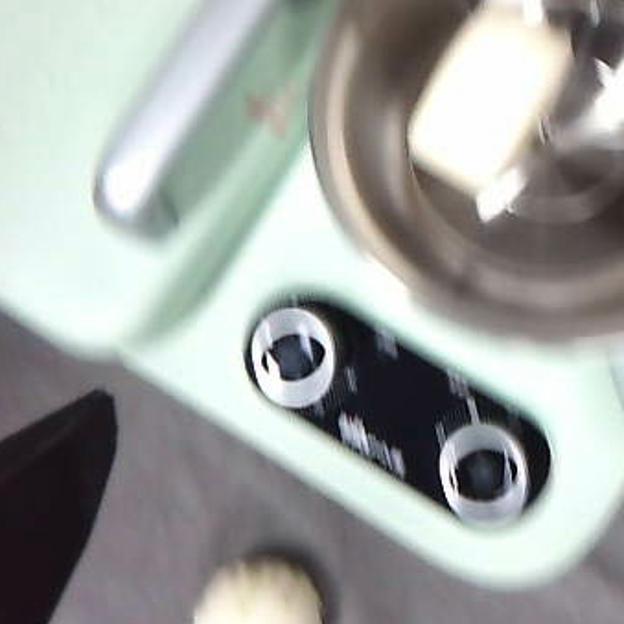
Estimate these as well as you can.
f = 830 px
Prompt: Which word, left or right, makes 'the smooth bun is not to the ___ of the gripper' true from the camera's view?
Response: right

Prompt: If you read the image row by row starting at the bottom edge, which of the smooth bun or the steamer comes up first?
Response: the smooth bun

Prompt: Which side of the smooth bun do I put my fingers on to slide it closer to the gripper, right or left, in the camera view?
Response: left

